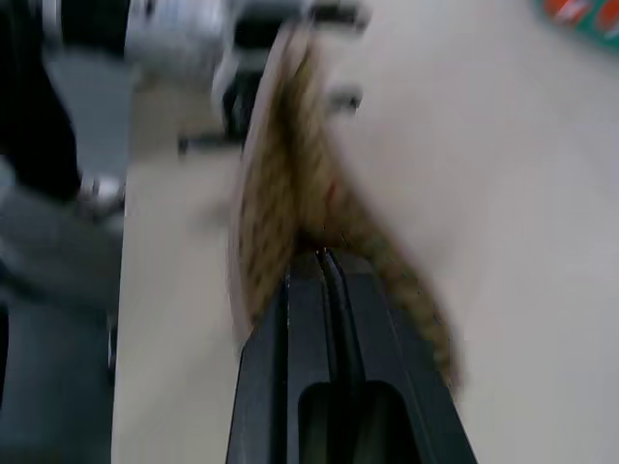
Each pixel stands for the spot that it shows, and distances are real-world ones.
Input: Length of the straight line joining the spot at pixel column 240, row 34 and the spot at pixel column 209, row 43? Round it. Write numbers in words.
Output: three centimetres
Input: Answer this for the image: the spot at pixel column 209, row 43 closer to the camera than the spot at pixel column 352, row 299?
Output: no
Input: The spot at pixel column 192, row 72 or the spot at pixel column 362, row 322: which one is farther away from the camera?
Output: the spot at pixel column 192, row 72
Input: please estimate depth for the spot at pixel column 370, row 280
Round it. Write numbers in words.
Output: seven centimetres
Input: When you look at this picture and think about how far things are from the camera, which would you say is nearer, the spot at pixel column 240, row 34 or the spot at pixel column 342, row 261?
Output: the spot at pixel column 342, row 261
